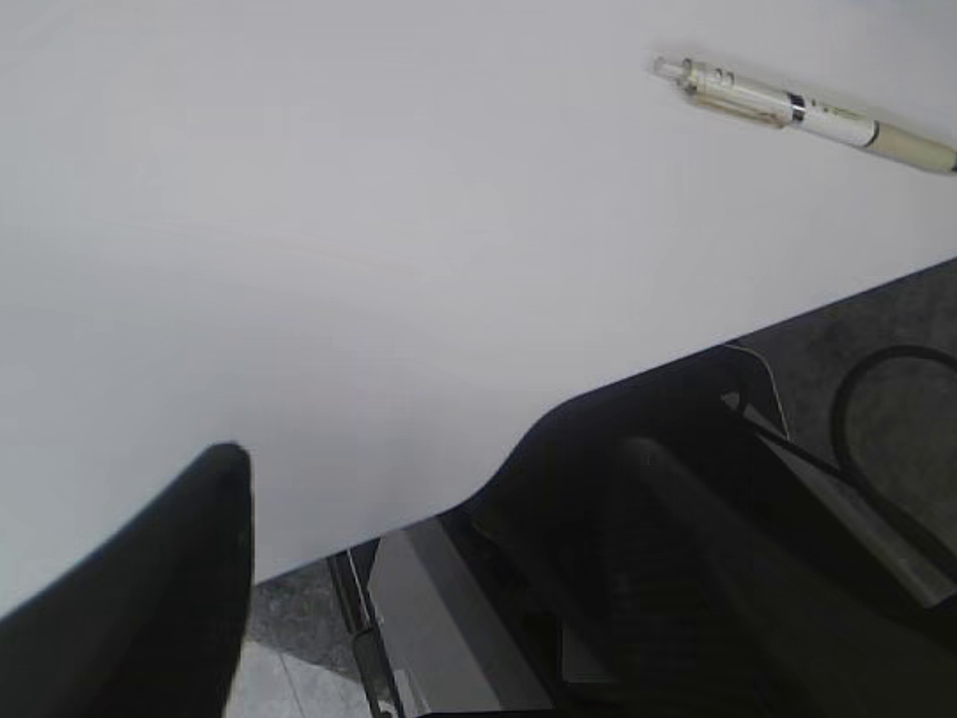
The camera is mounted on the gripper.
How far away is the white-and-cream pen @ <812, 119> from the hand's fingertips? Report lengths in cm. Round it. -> 30 cm
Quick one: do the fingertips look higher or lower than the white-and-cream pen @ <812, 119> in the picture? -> lower
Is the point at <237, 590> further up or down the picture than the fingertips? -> down
